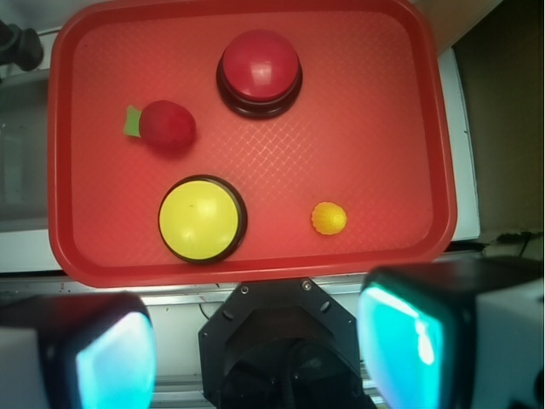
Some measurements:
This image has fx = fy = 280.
How broad is the yellow button at (200, 220) in cm? Roughly is fine.
Answer:
Around 7 cm.
Guess how far the red button at (258, 69) is from the lens. I need it in cm. Roughly is fine.
Answer:
Around 25 cm.
farther from camera: the red tray at (256, 260) or the strawberry at (167, 125)?
Answer:
The red tray.
